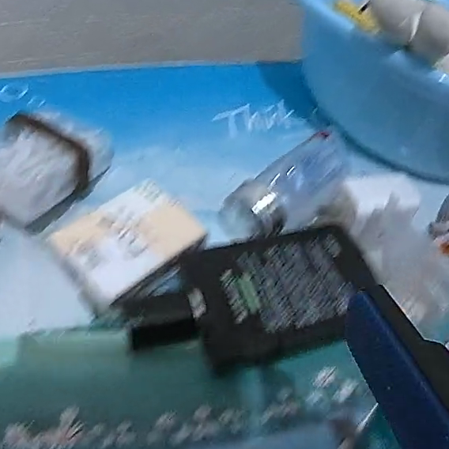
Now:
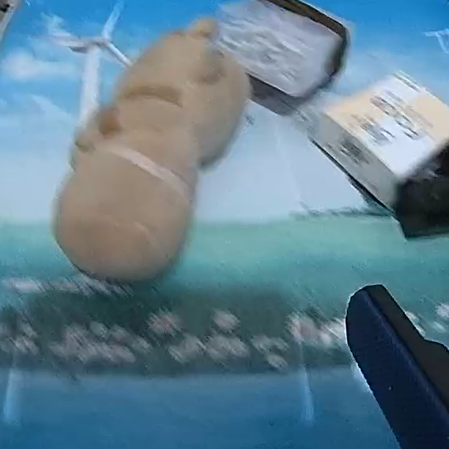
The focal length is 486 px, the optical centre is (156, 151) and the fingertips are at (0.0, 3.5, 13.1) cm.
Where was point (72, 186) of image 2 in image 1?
out of view
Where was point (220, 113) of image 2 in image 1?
out of view
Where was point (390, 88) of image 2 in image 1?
[125, 203]
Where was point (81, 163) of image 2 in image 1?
out of view
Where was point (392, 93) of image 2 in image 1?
[124, 209]
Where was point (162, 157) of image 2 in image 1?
out of view
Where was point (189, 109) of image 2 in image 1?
out of view
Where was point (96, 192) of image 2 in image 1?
out of view
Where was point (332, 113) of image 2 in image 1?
[57, 237]
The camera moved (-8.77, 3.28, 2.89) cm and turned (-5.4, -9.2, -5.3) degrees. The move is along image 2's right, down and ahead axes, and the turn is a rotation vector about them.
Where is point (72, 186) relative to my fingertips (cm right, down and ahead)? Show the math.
In image 1: out of view, so can't triangulate
Depth by eye ≈ 14.5 cm
Right of the camera = (x - centre x) × depth / focal length = (72 - 156) × 14.5 / 486 = -2.5 cm
Down from the camera = (y - centre y) × depth / focal length = (186 - 151) × 14.5 / 486 = 1.0 cm
From the fingertips = (right, down, depth) - fingertips = (-2.5, 1.0, 14.5) - (0.0, 3.5, 13.1) = (-2.5, -2.5, 1.4) cm
Would closing now pinch that exact spot? no
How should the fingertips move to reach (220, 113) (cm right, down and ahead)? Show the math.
In image 1: out of view, so can't triangulate
Depth by eye ≈ 17.9 cm
Right of the camera = (x - centre x) × depth / focal length = (220 - 156) × 17.9 / 486 = 2.4 cm
Down from the camera = (y - centre y) × depth / focal length = (113 - 151) × 17.9 / 486 = -1.4 cm
From the fingertips = (right, down, depth) - fingertips = (2.4, -1.4, 17.9) - (0.0, 3.5, 13.1) = (2.4, -4.9, 4.8) cm
Would closing now pinch that exact spot? no
